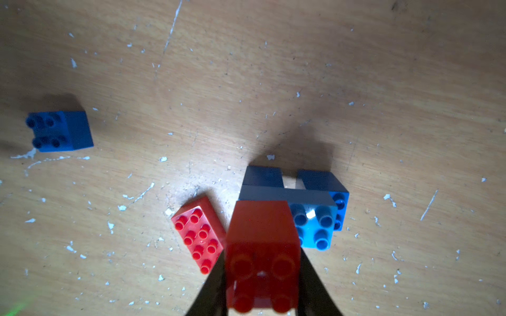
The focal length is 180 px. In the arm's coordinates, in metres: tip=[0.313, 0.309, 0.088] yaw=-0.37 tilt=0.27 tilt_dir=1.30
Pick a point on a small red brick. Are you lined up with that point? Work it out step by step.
Small red brick: at (261, 240)
Spot straight below the gripper: (257, 257)
Error right in the picture ≈ 0.002 m
Error up in the picture ≈ 0.024 m
Picture right, in the arm's axes = (cos(yaw), sin(yaw)) = (cos(-0.37), sin(-0.37)) = (0.932, -0.362)
Picture up, in the arm's axes = (-sin(yaw), cos(yaw)) = (0.362, 0.932)
Move = error right × picture right + error up × picture up = 0.002 × (0.932, -0.362) + 0.024 × (0.362, 0.932) = (0.011, 0.022) m
Target = tip + move = (0.313, 0.309) + (0.011, 0.022) = (0.324, 0.331) m
Distance to move = √(0.011² + 0.022²) = 0.025 m
Lined up (within 0.02 m)? 0.025 ≥ 0.02, so no
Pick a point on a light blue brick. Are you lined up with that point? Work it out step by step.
Light blue brick: at (315, 228)
Spot straight below the gripper: (257, 257)
Error right in the picture ≈ 0.036 m
Error up in the picture ≈ 0.004 m
Picture right, in the arm's axes = (cos(yaw), sin(yaw)) = (cos(-0.37), sin(-0.37)) = (0.932, -0.362)
Picture up, in the arm's axes = (-sin(yaw), cos(yaw)) = (0.362, 0.932)
Move = error right × picture right + error up × picture up = 0.036 × (0.932, -0.362) + 0.004 × (0.362, 0.932) = (0.035, -0.009) m
Target = tip + move = (0.313, 0.309) + (0.035, -0.009) = (0.348, 0.300) m
Distance to move = √(0.035² + (-0.009)²) = 0.036 m
Lined up (within 0.02 m)? 0.036 ≥ 0.02, so no
